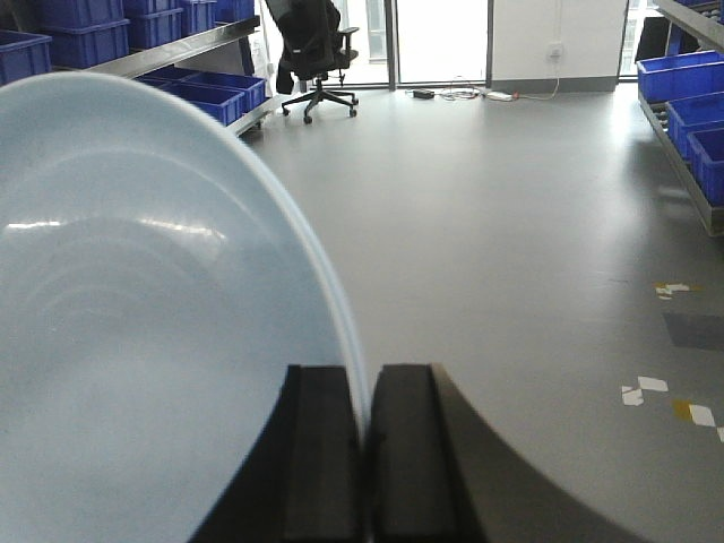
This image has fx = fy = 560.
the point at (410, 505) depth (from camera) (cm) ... 8.1
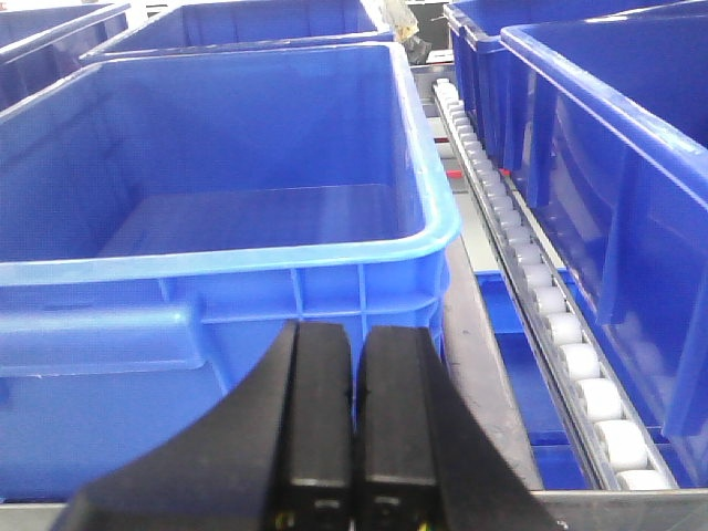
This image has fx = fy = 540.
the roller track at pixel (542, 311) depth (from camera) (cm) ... 45.2
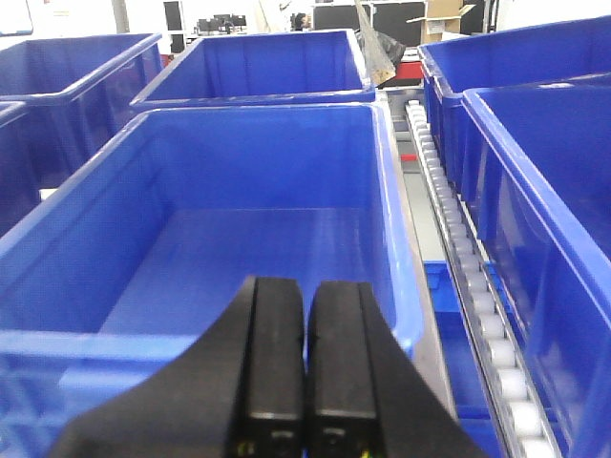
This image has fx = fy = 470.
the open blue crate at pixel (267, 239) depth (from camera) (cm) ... 64.7
